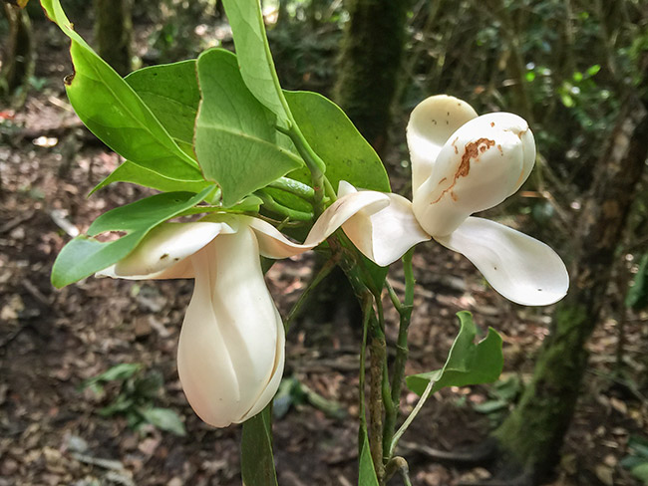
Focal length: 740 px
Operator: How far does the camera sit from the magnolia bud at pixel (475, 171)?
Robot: 0.291 m
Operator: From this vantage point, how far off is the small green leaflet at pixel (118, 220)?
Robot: 0.259 m
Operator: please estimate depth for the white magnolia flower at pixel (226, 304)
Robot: 0.265 m
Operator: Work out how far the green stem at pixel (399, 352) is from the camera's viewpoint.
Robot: 0.330 m
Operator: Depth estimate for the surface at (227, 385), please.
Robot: 0.259 m
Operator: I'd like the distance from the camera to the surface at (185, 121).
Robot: 0.297 m
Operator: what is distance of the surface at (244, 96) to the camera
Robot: 0.263 m
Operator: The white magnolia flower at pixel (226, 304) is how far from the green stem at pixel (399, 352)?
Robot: 0.099 m
